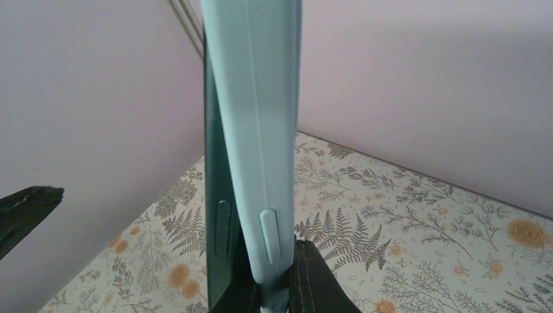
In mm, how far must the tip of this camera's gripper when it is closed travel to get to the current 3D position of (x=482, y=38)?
310

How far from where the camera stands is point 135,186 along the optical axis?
0.656 meters

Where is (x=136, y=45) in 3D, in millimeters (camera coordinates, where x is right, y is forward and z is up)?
(-284, 558, 229)

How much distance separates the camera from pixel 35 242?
548 millimetres

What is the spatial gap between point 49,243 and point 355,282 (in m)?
0.599

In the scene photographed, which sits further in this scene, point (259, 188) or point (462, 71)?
point (462, 71)

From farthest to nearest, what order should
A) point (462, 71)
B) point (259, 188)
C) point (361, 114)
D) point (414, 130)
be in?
point (361, 114) > point (414, 130) > point (462, 71) > point (259, 188)

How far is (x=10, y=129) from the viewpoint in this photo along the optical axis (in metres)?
0.465

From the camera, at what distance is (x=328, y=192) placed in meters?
0.508

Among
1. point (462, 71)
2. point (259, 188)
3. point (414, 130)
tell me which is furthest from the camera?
point (414, 130)

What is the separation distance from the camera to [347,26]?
1.205 ft

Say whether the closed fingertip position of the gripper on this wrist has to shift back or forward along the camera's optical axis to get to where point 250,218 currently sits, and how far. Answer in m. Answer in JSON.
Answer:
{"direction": "back", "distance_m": 0.038}

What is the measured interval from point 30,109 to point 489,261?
2.423ft

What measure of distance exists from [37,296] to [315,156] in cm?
65.0

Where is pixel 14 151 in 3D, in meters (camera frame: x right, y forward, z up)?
(-0.454, 0.478, 0.013)

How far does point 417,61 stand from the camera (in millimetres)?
338

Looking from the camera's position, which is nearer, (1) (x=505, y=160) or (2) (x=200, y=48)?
(1) (x=505, y=160)

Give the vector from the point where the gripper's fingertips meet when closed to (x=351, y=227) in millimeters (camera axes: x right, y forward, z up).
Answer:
(117, 352, -76)

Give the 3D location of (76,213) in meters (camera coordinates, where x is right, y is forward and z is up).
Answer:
(-0.422, 0.582, -0.114)

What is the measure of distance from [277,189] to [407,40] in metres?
0.344

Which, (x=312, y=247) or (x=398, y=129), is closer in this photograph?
(x=312, y=247)

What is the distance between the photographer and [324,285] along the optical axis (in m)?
0.063

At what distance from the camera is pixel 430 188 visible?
0.449 metres

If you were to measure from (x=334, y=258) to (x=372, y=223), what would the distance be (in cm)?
8.3

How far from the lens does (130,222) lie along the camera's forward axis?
67.5 centimetres

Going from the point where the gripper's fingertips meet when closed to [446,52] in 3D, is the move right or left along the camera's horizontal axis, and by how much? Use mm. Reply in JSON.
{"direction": "right", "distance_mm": 185}

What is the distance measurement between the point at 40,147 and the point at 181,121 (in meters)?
0.276
